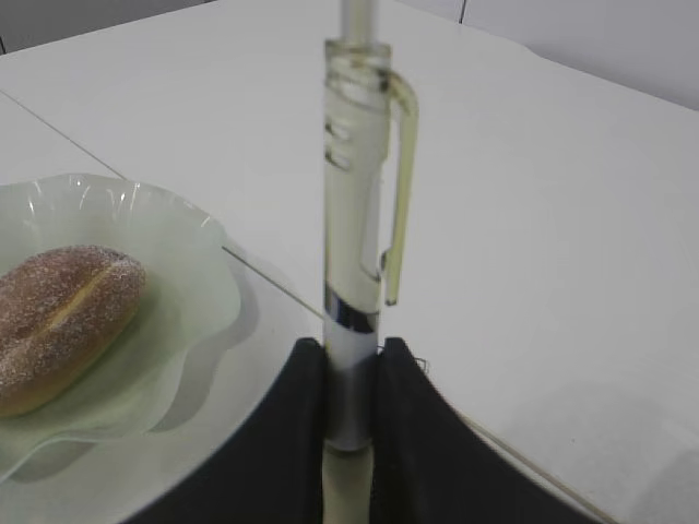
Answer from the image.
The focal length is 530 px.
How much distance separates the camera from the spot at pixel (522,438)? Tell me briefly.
Somewhere near 0.311 m.
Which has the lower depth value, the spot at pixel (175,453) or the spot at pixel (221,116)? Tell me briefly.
The spot at pixel (175,453) is closer.
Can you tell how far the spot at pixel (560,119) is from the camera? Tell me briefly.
Close to 0.618 m.
